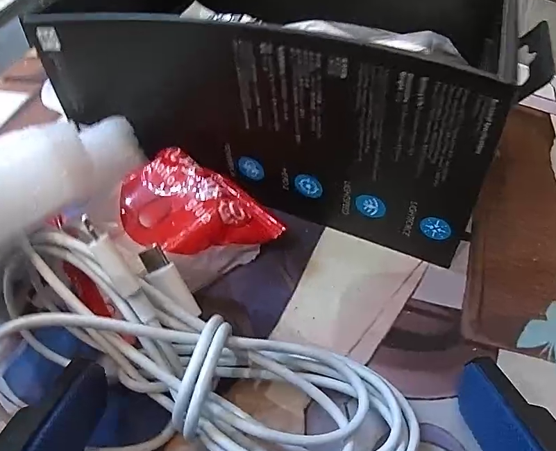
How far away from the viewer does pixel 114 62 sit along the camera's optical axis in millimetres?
132

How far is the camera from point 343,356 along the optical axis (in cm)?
11.0

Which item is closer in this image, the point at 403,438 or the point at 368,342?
the point at 403,438

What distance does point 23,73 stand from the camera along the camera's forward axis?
24.7cm

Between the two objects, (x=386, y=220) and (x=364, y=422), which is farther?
(x=386, y=220)

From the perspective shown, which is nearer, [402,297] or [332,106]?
[332,106]

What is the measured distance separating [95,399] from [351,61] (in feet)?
0.337

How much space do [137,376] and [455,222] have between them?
0.097m

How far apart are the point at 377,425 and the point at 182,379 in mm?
53

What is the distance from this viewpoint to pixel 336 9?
0.193 metres

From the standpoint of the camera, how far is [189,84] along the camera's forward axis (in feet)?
0.408

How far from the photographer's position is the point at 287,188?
0.139 m

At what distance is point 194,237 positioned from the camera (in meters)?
0.121

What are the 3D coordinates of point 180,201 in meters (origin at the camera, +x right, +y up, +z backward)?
(-0.029, 0.007, -0.126)

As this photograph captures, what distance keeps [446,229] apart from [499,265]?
31 millimetres

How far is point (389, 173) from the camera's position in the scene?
0.375 feet

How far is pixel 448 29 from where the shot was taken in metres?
0.173

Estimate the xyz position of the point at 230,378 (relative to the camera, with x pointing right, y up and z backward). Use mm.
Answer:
(-13, -43, -115)

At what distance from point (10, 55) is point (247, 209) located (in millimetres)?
314

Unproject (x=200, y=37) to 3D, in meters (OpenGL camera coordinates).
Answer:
(-0.021, 0.051, -0.107)
